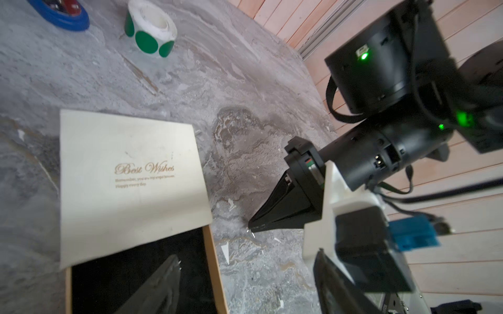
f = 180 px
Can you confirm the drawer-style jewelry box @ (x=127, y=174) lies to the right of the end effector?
no
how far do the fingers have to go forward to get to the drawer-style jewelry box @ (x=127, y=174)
4.2 centimetres along the approach axis.
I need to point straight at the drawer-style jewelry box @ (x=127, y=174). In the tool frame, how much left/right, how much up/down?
The gripper should go 8.2 centimetres left and 2.5 centimetres up.
